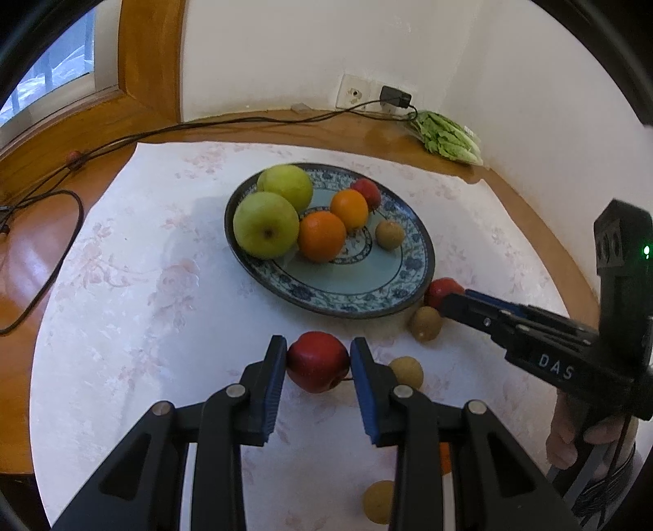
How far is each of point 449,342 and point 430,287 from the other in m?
0.046

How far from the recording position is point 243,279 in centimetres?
16.6

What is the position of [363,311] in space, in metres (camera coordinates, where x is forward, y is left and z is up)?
(0.156, -0.029, -0.020)

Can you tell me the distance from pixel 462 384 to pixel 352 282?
0.116 meters

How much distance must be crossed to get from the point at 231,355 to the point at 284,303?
49 mm

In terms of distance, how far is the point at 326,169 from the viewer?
245 mm

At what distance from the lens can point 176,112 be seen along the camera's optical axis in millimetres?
292

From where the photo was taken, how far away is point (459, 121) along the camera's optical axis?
22.72 inches

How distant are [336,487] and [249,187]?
227 mm

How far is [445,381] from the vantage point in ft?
0.502

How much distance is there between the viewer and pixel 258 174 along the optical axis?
21.1 centimetres

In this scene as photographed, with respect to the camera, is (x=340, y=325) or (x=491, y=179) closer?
(x=340, y=325)

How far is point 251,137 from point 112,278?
27.7cm

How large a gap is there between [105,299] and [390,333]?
0.669ft

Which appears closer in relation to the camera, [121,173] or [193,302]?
[193,302]

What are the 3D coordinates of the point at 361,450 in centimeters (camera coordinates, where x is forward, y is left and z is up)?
(11.7, -2.5, -9.7)

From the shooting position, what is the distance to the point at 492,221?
0.313 metres

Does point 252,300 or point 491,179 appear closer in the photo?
point 252,300

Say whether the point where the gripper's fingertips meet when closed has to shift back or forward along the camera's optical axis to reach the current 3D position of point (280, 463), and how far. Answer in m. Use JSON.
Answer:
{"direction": "back", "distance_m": 0.026}

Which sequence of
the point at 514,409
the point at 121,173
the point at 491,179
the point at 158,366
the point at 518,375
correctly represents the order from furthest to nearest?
the point at 491,179 → the point at 121,173 → the point at 518,375 → the point at 514,409 → the point at 158,366

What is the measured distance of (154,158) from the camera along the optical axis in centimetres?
23.5

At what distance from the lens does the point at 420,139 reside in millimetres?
441

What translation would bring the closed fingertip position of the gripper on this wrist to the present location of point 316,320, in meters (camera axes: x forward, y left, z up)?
(0.030, 0.001, 0.009)

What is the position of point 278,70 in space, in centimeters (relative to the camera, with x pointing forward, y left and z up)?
(33.7, 7.2, 38.0)

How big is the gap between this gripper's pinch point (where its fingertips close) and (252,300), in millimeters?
55

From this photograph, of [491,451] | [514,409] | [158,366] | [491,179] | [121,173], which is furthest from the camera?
[491,179]

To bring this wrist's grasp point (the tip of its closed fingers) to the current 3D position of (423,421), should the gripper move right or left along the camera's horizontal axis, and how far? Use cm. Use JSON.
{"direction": "right", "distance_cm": 3.0}
